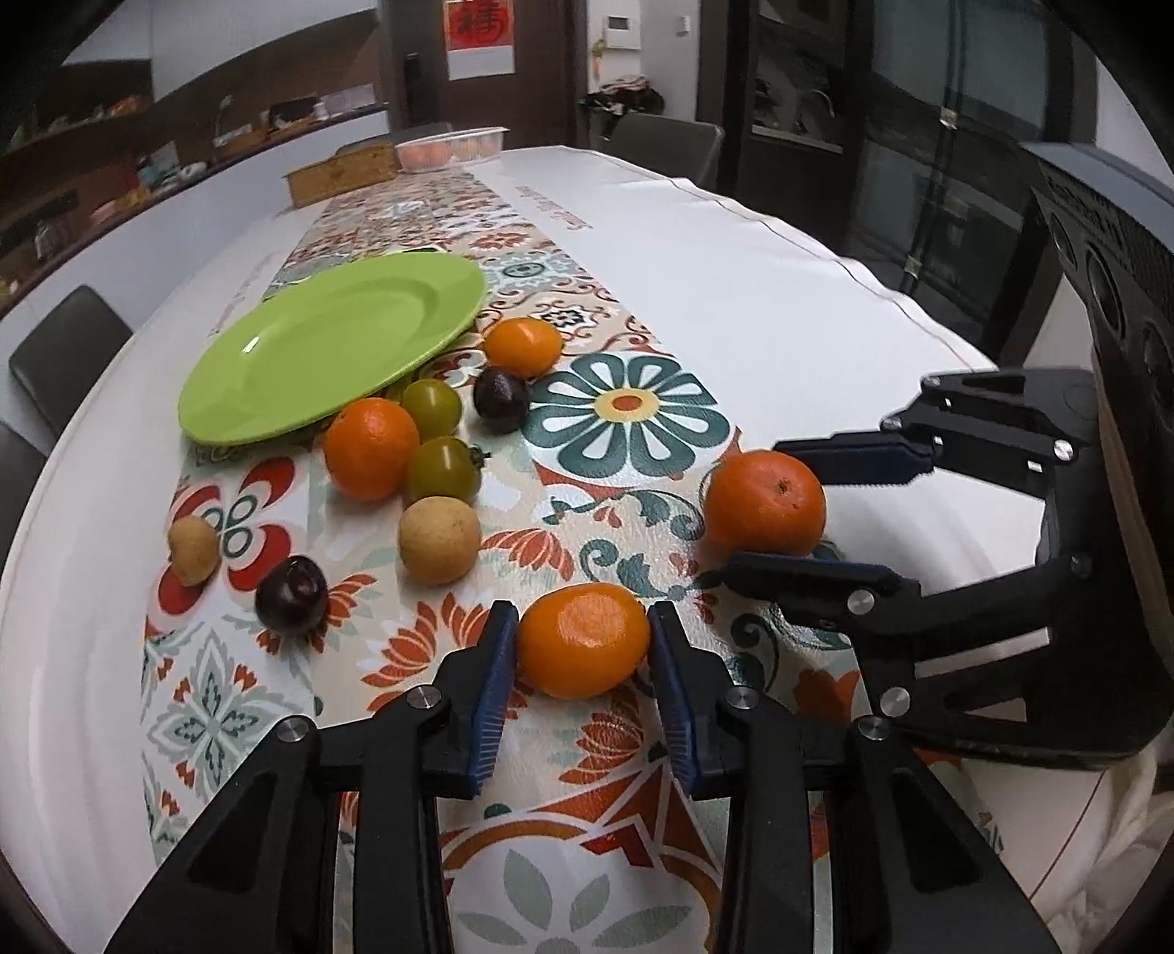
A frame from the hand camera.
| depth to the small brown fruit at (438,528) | 0.132m. |
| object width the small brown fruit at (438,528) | 0.026m. |
